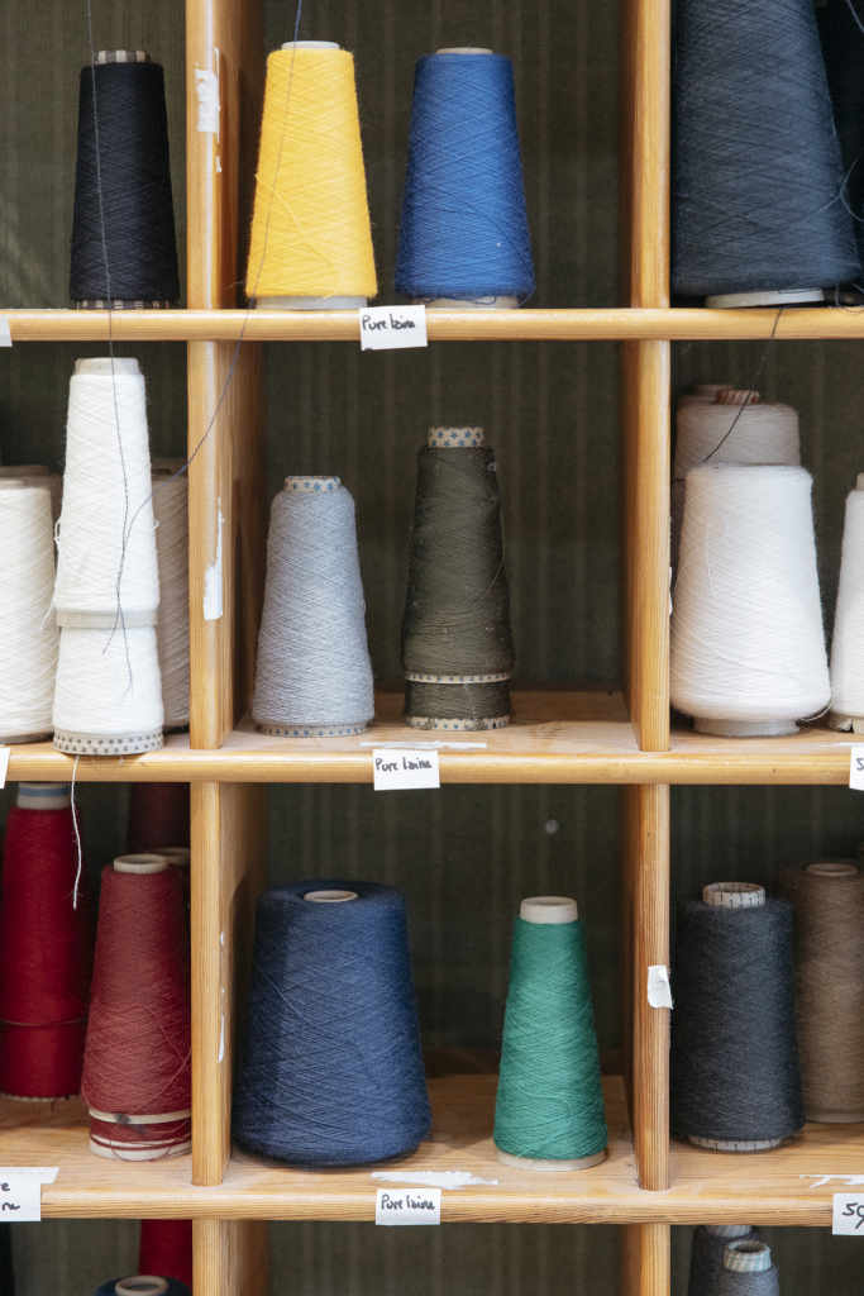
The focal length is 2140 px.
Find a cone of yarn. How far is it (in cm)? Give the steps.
Pixel: (139, 1015)
Edges: (137, 1159), (142, 857)
Size in the image = √((142 − 137)² + (1159 − 857)²) = 302 px
True size ≈ 20.4 cm
Depth = focal length × true size / size in the image = 2140 × 20.4 / 302 = 144.6 cm
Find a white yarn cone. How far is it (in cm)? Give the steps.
Pixel: (748, 604)
Edges: (748, 467), (748, 734)
Size in the image = 734 − 467 = 267 px
True size ≈ 17.2 cm
Depth = focal length × true size / size in the image = 2140 × 17.2 / 267 = 137.9 cm
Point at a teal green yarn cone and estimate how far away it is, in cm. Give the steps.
Pixel: (549, 1046)
Edges: (547, 896), (552, 1168)
Size in the image = √((552 − 547)² + (1168 − 896)²) = 272 px
True size ≈ 18.0 cm
Depth = focal length × true size / size in the image = 2140 × 18.0 / 272 = 141.6 cm
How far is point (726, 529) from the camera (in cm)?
138.2
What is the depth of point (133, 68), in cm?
140.2
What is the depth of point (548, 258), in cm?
160.5
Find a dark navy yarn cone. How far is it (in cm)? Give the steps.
Pixel: (332, 1029)
Edges: (329, 1165), (332, 881)
Size in the image = √((332 − 329)² + (1165 − 881)²) = 284 px
True size ≈ 18.5 cm
Depth = focal length × true size / size in the image = 2140 × 18.5 / 284 = 139.4 cm
